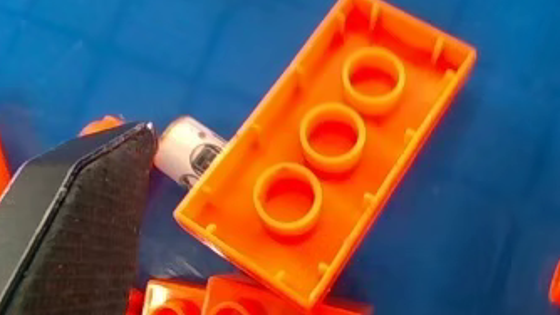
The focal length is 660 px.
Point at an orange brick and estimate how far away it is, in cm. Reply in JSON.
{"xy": [327, 144], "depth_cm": 13.3}
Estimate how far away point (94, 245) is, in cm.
7.8
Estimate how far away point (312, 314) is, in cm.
12.5
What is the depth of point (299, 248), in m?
0.125
